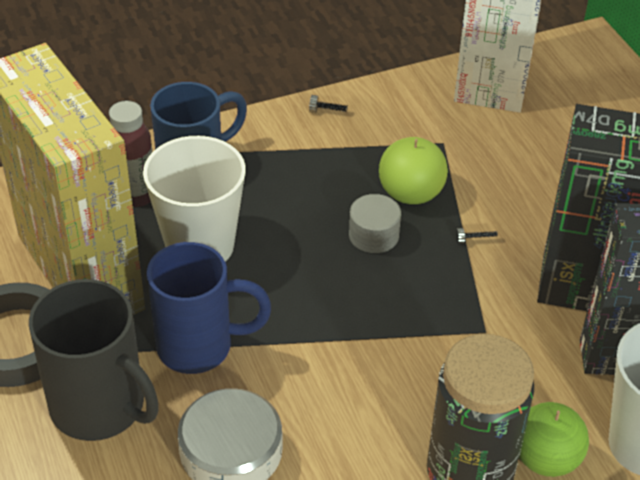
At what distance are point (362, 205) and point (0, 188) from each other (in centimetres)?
36.5

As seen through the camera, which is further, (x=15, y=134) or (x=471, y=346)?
(x=15, y=134)

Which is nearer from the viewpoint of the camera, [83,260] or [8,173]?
[83,260]

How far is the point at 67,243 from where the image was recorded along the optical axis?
3.440ft

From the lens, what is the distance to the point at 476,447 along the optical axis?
3.142 ft

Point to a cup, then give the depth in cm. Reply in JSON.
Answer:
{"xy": [192, 182], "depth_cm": 120.1}

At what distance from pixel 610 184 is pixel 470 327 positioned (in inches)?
7.53

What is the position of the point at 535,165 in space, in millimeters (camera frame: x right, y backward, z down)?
(222, -1302, -77)

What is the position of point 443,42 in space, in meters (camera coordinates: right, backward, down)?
(0.276, -2.829, -0.441)

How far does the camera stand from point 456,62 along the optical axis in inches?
55.73

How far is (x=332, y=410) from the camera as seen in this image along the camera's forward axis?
1.086 metres

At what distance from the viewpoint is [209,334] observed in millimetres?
1077

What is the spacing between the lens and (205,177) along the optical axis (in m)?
1.198

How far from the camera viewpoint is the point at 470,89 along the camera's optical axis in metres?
1.351

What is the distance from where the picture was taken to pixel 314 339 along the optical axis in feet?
3.732

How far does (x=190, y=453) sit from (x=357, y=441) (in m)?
0.145

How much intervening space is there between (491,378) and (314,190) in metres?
0.389

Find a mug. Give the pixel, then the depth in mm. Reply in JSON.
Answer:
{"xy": [95, 379], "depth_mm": 1002}

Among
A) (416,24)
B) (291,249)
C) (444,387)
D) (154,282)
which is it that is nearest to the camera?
(444,387)
